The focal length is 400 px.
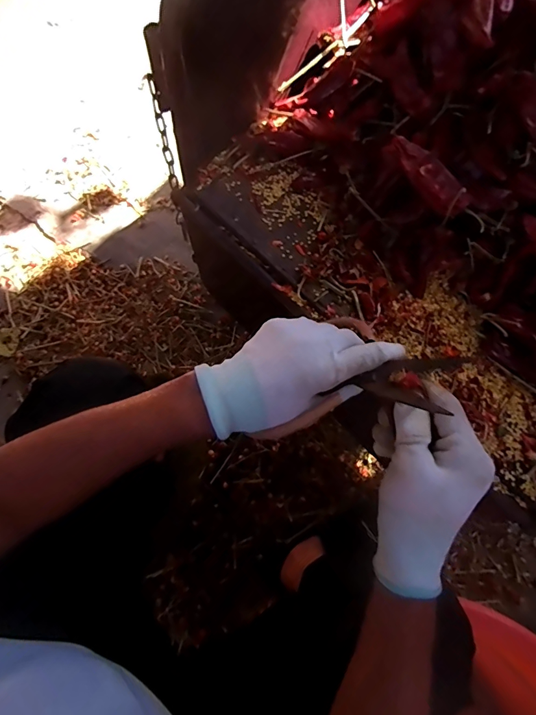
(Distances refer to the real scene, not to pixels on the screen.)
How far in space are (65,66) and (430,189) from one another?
4.441 ft

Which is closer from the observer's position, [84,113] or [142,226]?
[142,226]

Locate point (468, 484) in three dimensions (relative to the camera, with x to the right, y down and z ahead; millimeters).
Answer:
(131, 83, 263)

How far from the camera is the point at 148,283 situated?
36.73 inches

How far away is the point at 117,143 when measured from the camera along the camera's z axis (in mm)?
1041

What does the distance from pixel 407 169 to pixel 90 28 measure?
1.33m

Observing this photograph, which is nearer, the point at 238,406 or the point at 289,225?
the point at 238,406

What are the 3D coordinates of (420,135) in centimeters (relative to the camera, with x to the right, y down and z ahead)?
(15.9, -23.1, 41.7)

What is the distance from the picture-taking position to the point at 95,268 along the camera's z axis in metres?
0.94

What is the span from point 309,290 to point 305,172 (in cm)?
16.2

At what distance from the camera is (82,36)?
47.77 inches

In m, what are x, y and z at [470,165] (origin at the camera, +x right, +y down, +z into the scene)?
(0.212, -0.201, 0.421)

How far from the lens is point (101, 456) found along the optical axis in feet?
1.06

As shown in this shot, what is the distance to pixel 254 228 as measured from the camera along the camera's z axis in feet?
1.55

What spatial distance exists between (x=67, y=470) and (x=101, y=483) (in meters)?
0.03

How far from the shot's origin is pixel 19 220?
982 millimetres

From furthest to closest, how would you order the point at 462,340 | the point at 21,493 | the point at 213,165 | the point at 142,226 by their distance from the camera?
the point at 142,226 → the point at 213,165 → the point at 462,340 → the point at 21,493

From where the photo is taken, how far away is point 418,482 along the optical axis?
268 mm

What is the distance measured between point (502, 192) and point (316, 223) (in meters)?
0.19

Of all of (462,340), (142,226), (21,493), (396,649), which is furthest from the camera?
(142,226)

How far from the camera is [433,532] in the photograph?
26.7 cm

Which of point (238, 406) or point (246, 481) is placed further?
point (246, 481)

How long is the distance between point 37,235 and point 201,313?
1.519 ft
